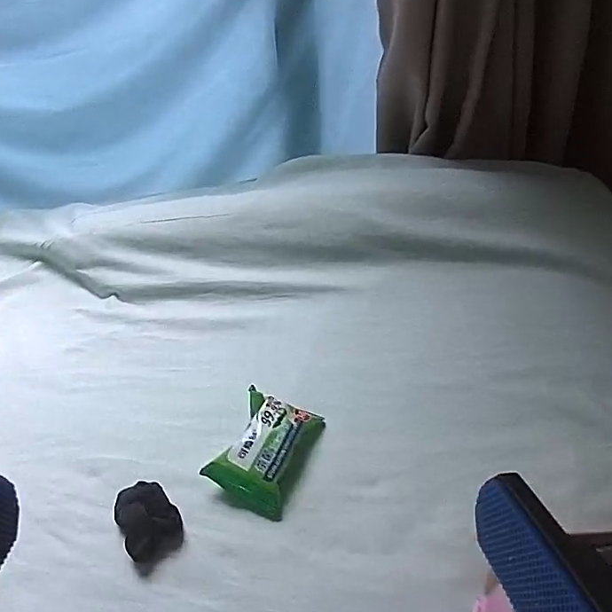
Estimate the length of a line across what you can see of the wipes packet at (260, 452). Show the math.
Actual size ≈ 8.7 cm
Opposite edges: (237, 500), (284, 403)
Size in pixels = √((284 - 237)² + (500 - 403)²) = 108 px
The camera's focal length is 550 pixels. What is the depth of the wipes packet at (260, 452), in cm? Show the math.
Distance from the camera = focal length × actual size / size in pixels = 550 × 8.7 / 108 = 44.3 cm
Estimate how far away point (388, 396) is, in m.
0.465
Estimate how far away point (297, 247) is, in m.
0.578
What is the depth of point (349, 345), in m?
0.506
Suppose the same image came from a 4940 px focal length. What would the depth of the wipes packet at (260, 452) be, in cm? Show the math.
Distance from the camera = focal length × actual size / size in pixels = 4940 × 8.7 / 108 = 397.9 cm
